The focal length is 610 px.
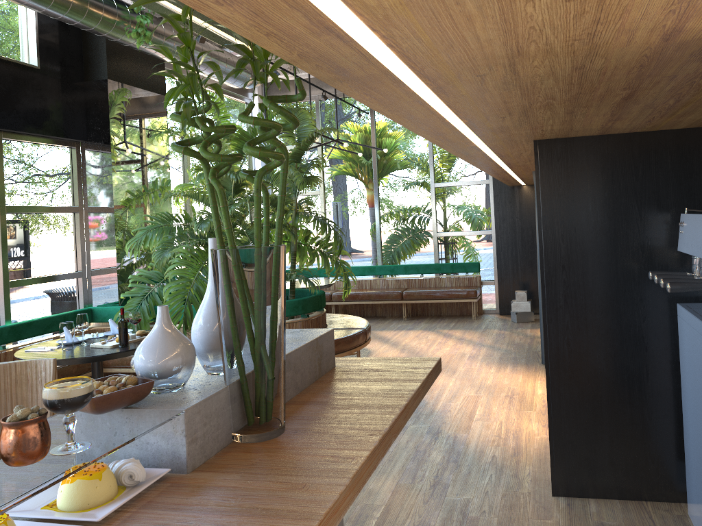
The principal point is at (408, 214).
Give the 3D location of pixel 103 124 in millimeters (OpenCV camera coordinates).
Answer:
(-3287, -961, 6536)

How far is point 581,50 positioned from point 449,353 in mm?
5948

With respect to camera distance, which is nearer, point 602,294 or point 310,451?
point 310,451

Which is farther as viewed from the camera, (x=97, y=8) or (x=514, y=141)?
(x=97, y=8)

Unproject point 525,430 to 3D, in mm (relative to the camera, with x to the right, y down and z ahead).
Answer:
(864, 1601, 4505)

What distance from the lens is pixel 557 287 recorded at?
135 inches

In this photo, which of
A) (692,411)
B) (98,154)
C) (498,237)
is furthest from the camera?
(498,237)

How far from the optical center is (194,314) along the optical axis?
20.3ft

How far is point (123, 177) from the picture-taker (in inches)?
263

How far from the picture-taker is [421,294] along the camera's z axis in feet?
30.9

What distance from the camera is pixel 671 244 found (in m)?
3.30

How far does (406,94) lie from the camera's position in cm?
198

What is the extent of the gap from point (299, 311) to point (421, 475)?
2761mm

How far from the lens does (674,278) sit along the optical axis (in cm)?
276

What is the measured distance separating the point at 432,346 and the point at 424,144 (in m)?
3.78

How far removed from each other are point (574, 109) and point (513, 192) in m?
7.13

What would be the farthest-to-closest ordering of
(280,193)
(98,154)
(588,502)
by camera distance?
1. (98,154)
2. (588,502)
3. (280,193)

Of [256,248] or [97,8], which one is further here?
[97,8]

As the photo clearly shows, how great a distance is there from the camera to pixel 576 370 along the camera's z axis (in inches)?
134

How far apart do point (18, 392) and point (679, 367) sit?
10.4 ft

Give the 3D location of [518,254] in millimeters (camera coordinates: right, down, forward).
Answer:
(1715, 628, 9521)

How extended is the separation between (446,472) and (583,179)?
202cm

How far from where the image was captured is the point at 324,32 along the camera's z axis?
4.21ft
